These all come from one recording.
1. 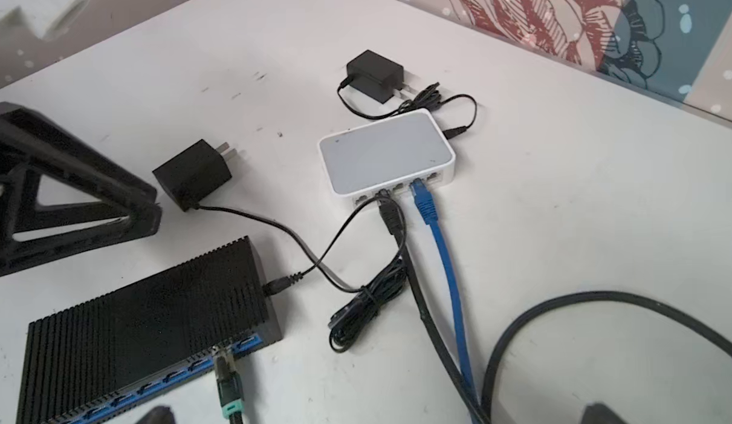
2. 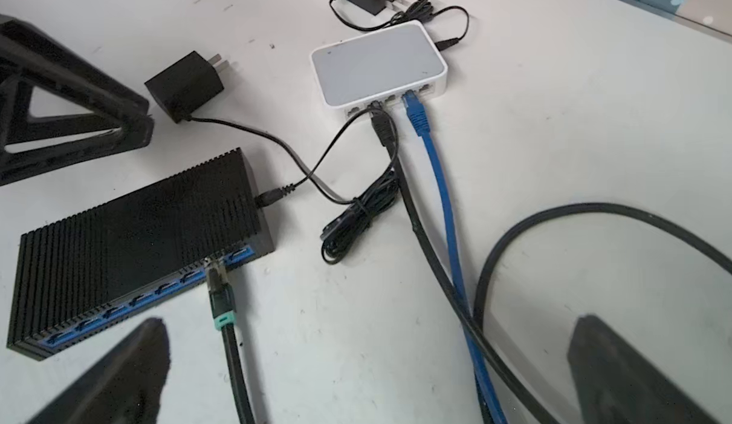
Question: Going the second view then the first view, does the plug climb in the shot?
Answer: no

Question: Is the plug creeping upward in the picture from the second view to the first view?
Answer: no

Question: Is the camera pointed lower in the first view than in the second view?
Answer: no

